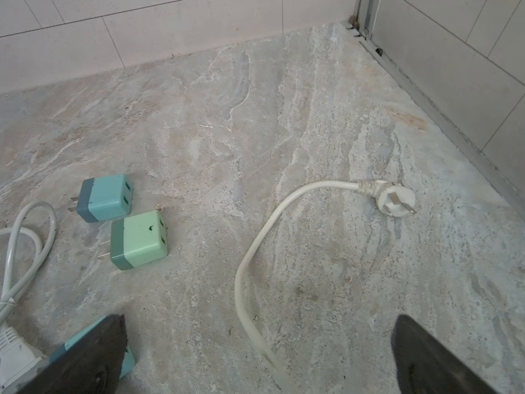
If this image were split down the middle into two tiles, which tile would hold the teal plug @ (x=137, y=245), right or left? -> left
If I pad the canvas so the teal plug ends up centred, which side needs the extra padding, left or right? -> left
